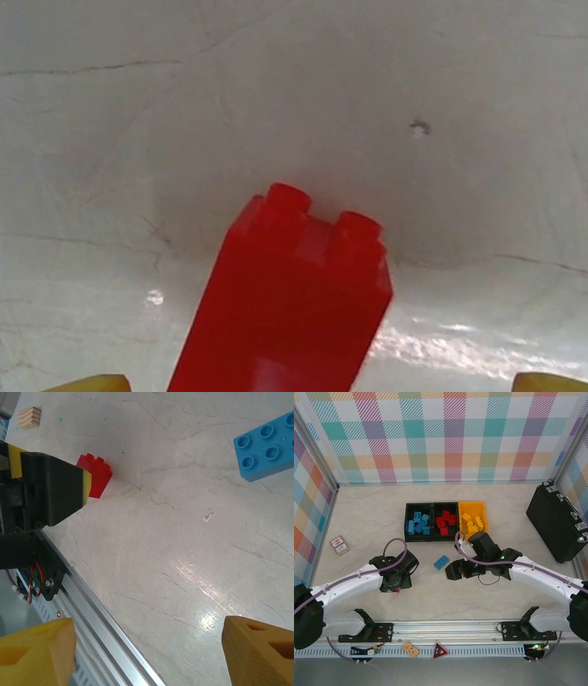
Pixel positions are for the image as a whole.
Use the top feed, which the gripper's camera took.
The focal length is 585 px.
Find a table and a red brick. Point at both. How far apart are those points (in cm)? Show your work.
Table: pixel (473, 6), depth ≈ 12.2 cm
Red brick: pixel (279, 325), depth ≈ 10.4 cm
Offset across the image ≈ 7.4 cm
Depth offset = 12.2 − 10.4 = 1.8 cm
Total distance = √(offset across the image² + depth offset²) = √(7.4² + 1.8²) = 7.6 cm
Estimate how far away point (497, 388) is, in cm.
13.8
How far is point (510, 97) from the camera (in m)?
0.125
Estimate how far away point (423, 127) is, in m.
0.127
